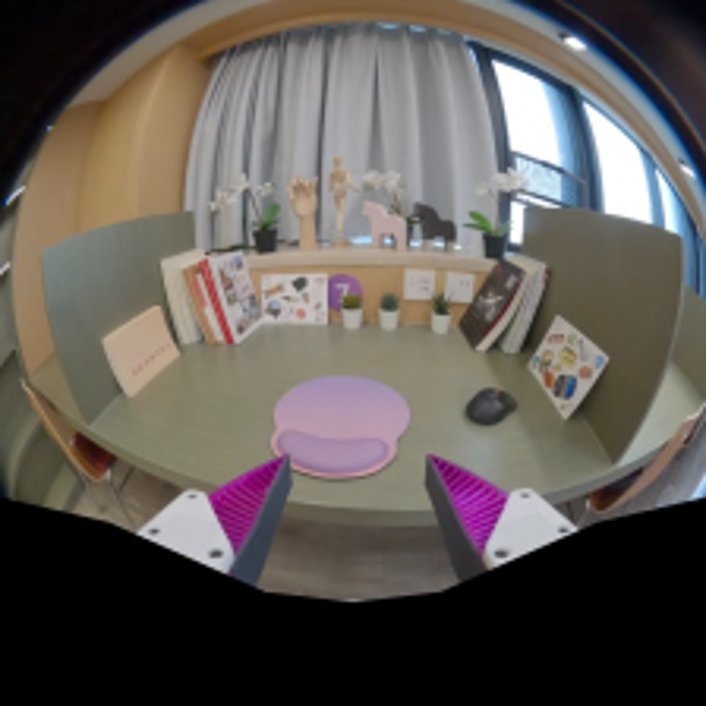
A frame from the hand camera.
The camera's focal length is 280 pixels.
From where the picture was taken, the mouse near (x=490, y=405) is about 42cm away.
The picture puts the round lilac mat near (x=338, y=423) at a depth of 43cm.
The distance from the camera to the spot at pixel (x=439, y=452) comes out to 37cm.
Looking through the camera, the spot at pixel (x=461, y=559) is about 7cm away.
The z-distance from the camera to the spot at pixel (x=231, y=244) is 100cm.
